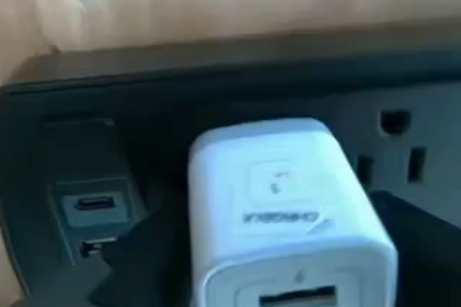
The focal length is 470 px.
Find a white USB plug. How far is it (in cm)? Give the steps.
Position in the image: (295, 252)
Endpoints: (192, 260), (385, 236)
Span in the image = sqrt((385 - 192)**2 + (260 - 236)**2) = 194 px
True span ~ 3.1 cm
Distance = focal length * true span / span in the image = 470 * 3.1 / 194 = 7.5 cm
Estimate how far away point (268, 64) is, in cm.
10.2
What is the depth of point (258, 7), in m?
0.124
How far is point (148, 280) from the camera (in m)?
0.066
